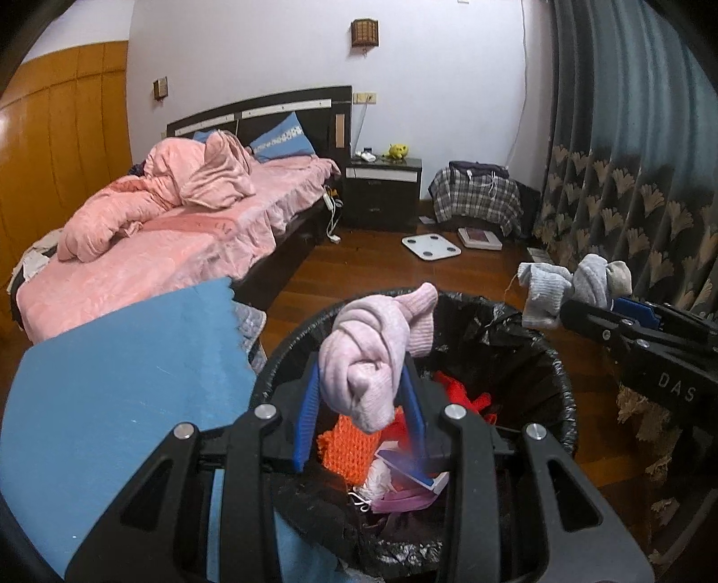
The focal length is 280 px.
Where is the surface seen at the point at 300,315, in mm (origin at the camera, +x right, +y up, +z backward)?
(-256, -91, -1151)

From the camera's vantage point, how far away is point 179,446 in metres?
0.055

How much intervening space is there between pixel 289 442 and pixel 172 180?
1344 mm

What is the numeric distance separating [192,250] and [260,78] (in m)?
1.911

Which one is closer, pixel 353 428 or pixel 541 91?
pixel 353 428

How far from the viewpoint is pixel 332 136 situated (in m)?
1.803

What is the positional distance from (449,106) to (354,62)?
2.548 feet

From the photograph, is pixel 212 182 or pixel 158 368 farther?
pixel 212 182

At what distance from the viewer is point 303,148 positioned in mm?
1677

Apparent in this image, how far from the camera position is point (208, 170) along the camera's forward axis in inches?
35.31

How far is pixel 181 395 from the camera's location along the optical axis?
254mm

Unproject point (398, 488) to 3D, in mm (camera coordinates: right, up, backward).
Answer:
(46, -236, -273)

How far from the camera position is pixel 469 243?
65.13 inches

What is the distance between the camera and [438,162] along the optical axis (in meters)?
1.813

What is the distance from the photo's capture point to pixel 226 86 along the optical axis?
66.63 inches

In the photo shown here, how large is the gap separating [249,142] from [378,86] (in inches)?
44.55

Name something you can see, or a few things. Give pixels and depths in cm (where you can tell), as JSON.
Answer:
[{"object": "blue mat", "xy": [125, 381]}, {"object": "black-lined trash bin", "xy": [552, 358], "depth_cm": 25.0}, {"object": "dark nightstand", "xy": [382, 192], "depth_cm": 167.9}, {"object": "grey socks", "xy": [570, 287], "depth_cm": 12.7}, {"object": "plaid-covered bag", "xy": [475, 197], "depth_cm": 165.9}, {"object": "pink face mask", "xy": [399, 502], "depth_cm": 25.7}]

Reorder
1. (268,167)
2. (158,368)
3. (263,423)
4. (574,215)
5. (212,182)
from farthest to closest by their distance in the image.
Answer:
1. (268,167)
2. (574,215)
3. (212,182)
4. (158,368)
5. (263,423)
